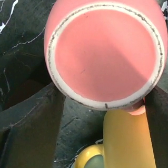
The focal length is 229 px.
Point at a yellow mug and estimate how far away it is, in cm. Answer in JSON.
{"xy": [125, 147], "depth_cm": 17.6}
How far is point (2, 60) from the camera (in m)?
0.214
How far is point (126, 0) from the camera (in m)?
0.098
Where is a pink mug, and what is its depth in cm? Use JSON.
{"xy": [105, 47], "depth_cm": 10.5}
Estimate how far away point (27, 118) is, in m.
0.087
